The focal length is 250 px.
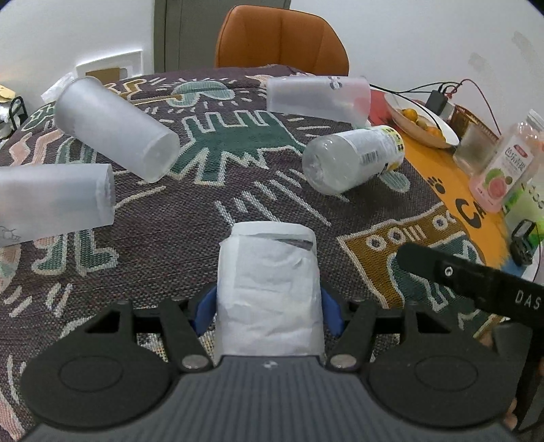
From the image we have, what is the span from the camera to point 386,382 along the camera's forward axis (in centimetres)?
4.8

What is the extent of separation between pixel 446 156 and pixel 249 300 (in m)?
0.541

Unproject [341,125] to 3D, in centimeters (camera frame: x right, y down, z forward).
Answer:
(11.0, -15.4, 35.2)

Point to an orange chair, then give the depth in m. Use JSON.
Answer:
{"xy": [282, 37], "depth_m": 0.654}

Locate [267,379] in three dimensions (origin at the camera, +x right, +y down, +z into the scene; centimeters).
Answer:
(0.0, 3.7, 5.3)

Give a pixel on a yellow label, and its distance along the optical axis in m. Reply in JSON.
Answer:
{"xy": [394, 135], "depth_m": 0.260}

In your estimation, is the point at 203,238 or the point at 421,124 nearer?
the point at 203,238

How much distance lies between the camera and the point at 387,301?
7.62 inches

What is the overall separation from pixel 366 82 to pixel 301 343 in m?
0.347

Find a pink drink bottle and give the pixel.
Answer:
(503, 170)

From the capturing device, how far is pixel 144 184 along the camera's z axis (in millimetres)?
233

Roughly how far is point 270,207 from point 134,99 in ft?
1.000

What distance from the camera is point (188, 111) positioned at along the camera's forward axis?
0.325 meters

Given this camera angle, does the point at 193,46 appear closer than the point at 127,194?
No

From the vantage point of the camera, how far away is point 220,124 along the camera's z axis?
31.6cm

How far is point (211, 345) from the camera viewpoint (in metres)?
0.152

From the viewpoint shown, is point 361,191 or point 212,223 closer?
point 212,223

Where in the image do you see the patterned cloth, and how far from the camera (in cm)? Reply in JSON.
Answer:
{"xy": [190, 218], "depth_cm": 21.7}

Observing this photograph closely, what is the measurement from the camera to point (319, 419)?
0.132ft

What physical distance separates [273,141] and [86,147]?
0.246m

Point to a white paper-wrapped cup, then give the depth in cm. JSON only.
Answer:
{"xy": [269, 289], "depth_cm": 12.0}

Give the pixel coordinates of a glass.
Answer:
[473, 150]

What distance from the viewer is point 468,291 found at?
96mm
